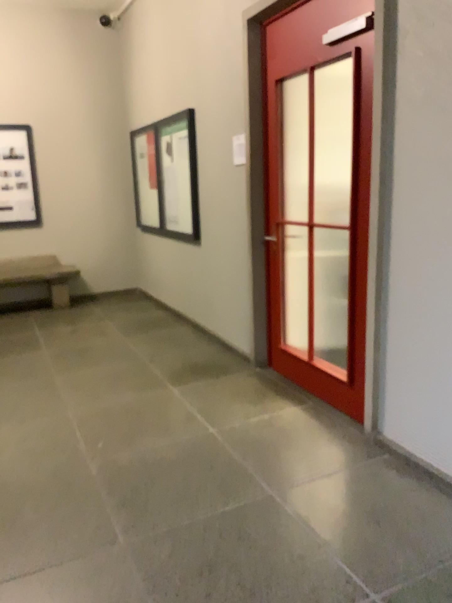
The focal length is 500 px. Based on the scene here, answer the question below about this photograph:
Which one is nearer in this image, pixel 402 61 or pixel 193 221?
pixel 402 61

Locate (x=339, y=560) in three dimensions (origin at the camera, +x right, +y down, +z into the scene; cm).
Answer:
(42, 99, 187)

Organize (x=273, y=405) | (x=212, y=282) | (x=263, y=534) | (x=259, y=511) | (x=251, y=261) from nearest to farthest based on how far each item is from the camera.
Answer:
(x=263, y=534) < (x=259, y=511) < (x=273, y=405) < (x=251, y=261) < (x=212, y=282)

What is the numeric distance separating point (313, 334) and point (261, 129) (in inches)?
64.4

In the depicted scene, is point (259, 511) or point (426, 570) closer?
point (426, 570)

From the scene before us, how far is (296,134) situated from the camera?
309cm

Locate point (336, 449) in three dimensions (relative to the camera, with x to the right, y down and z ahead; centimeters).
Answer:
(58, 81, 264)

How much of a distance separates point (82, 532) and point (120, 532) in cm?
16

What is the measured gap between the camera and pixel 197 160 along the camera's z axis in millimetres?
4523

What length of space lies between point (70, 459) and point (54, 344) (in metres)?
2.12

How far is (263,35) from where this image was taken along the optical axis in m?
3.33

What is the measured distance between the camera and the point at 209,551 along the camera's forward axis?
1.95 metres

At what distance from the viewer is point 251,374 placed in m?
3.74

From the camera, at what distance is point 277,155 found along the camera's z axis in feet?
11.1

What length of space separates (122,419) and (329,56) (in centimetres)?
239

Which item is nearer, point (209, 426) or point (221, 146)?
point (209, 426)

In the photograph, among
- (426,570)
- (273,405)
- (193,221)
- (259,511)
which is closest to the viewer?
(426,570)

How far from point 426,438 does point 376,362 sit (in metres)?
0.43

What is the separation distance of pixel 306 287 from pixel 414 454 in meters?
1.14

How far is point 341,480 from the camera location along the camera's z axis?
2.38m

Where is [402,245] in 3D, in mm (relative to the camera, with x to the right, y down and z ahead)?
(823, -231, 2338)

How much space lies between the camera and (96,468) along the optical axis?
2.55 m

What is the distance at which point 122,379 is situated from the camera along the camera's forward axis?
3.71 m
